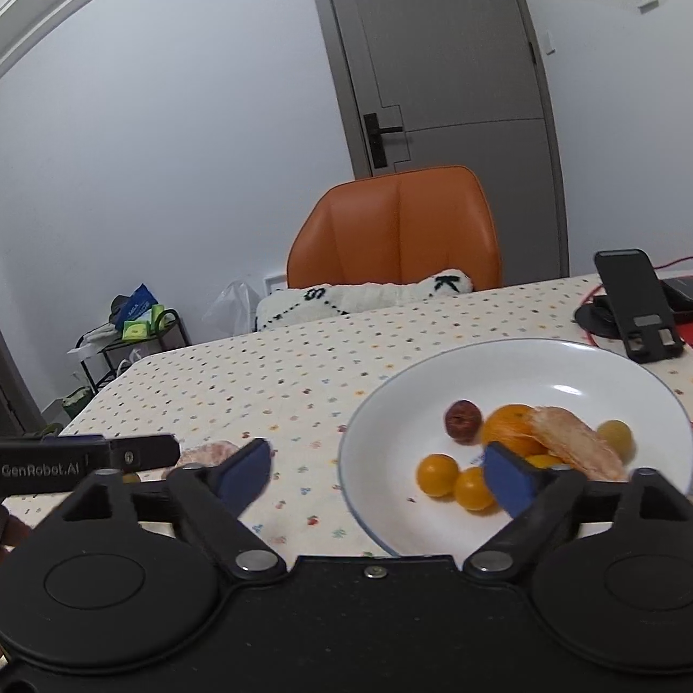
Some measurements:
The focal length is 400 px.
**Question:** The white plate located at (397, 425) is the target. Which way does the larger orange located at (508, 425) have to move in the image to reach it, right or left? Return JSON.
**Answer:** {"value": "left"}

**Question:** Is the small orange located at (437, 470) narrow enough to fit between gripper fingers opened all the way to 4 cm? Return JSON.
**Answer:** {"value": true}

